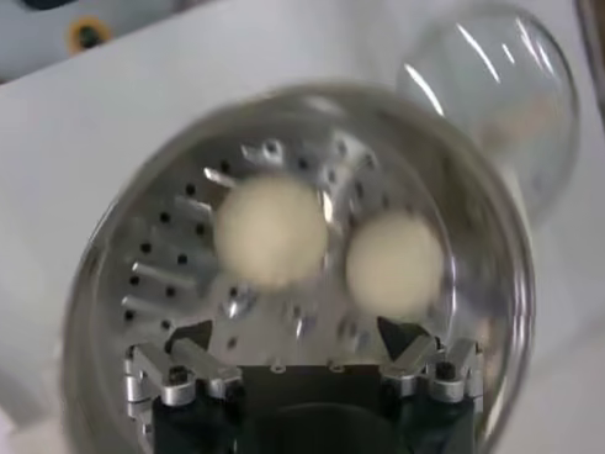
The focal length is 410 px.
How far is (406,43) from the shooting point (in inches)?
18.86

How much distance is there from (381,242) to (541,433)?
0.42m

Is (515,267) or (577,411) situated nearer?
(515,267)

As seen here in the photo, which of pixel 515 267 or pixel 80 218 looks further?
pixel 80 218

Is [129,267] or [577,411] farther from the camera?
[577,411]

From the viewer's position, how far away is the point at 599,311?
2.097 feet

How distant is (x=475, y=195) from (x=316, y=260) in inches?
4.78

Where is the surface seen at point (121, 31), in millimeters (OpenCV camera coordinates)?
(-377, -405, 824)

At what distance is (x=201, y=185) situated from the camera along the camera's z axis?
26.5cm

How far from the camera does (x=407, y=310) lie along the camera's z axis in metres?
0.29

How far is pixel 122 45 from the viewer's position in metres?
0.37

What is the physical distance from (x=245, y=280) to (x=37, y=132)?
0.26 metres

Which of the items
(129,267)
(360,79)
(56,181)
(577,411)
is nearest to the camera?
(129,267)

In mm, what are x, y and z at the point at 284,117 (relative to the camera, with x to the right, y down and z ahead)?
(-13, -74, 276)

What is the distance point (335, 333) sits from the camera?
1.025 feet

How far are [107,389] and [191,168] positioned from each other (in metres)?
0.15

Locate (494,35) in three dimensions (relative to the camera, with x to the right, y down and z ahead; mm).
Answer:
(239, -238, 521)

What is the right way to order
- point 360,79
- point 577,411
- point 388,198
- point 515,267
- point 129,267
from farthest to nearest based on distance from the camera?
point 577,411 → point 360,79 → point 388,198 → point 515,267 → point 129,267

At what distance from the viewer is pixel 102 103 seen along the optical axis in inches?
14.63

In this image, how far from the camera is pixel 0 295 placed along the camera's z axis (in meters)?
0.35

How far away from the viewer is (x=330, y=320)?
1.018 ft

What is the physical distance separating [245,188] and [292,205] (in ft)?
0.11

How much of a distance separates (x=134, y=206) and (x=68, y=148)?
0.562 feet
